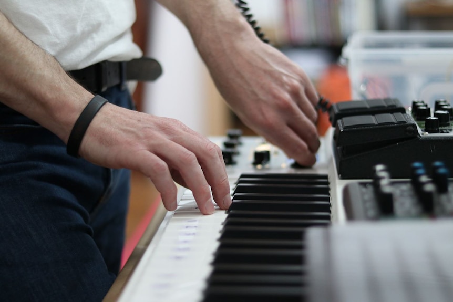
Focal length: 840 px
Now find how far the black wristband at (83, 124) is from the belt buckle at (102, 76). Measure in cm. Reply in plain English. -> Around 19.6 centimeters, point to point.
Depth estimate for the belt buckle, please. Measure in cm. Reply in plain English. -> Roughly 104.6 centimeters from the viewpoint.
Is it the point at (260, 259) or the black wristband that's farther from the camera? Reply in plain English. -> The black wristband is farther.
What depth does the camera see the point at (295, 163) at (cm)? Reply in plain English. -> Estimated at 106.7 centimeters.
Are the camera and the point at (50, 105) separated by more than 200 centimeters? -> no
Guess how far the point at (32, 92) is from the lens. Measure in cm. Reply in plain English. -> Roughly 87.9 centimeters from the viewpoint.
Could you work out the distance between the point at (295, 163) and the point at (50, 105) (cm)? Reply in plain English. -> They're about 33.8 centimeters apart.
